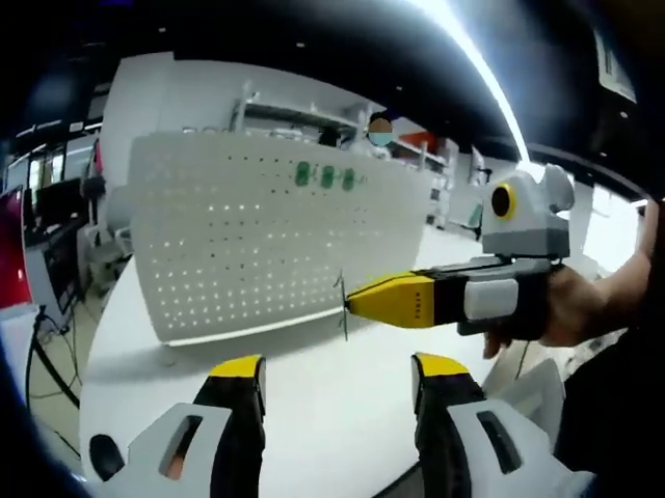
[request] What's the depth of the spot at pixel <244, 86> in this frame? Give it in metres.
[reply] It's 1.58 meters away.
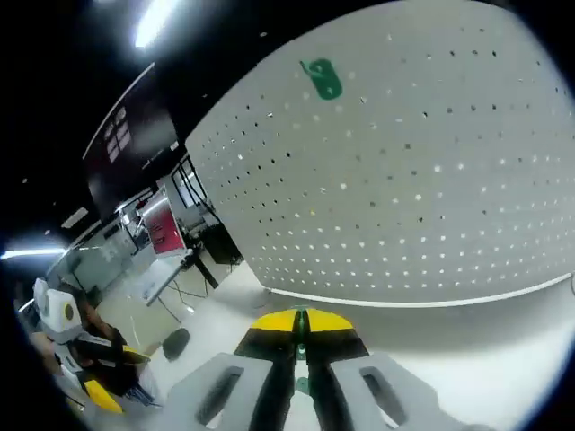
[request] What's the depth of the spot at pixel <431, 197> in this frame? Give it in metres.
[reply] It's 0.15 meters away.
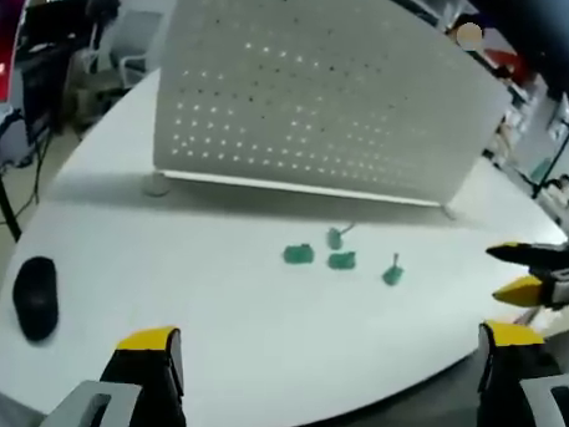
[request] What's the depth of the spot at pixel <471, 122> in this frame? Give it in metres.
[reply] It's 0.46 meters away.
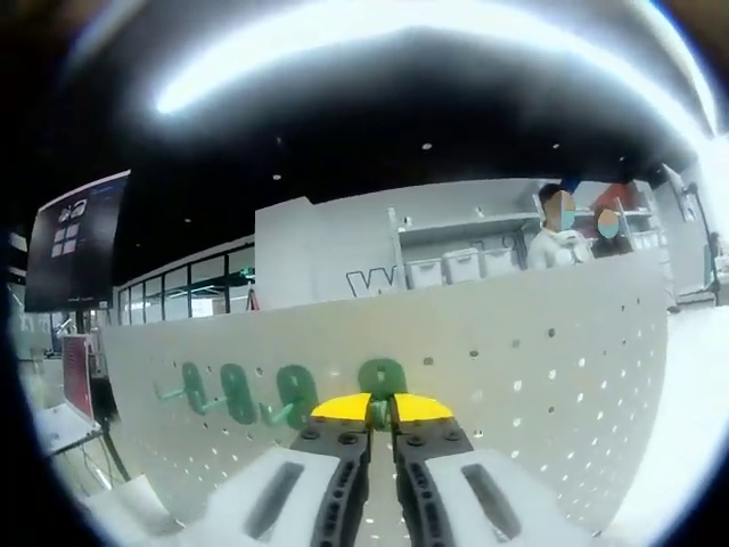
[request] What's the depth of the spot at pixel <395, 313> in this frame? Give it in metres.
[reply] It's 0.13 meters away.
